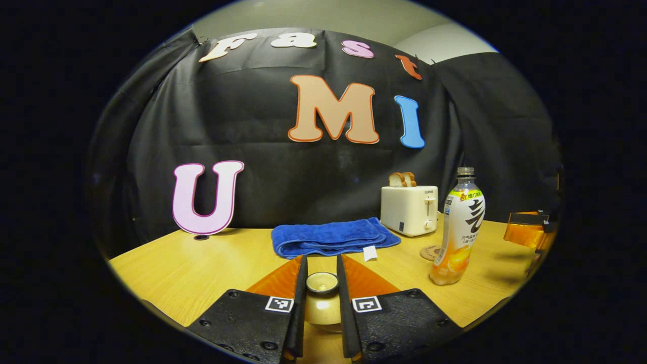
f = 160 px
What's the distance from my viewpoint to the cream teacup lid seen at 322,283?
Answer: Approx. 9.8 centimeters
How far is the cream teacup lid seen at 322,283 to the spot at 373,267?
Answer: Approx. 21.6 centimeters
Measure the spot at 208,218 to the spot at 416,232, straight line.
Answer: Approx. 64.5 centimeters
Give the 3D distance separating the spot at 312,123 and the spot at 338,156.
Answer: Approx. 16.1 centimeters
Say which is more distant from the camera: the spot at 416,232 or the spot at 433,253.
Answer: The spot at 416,232
What depth would a depth sensor at the camera report for the spot at 373,267?
Answer: Approx. 26.3 centimeters
depth of the spot at 284,171
Answer: Approx. 54.4 centimeters
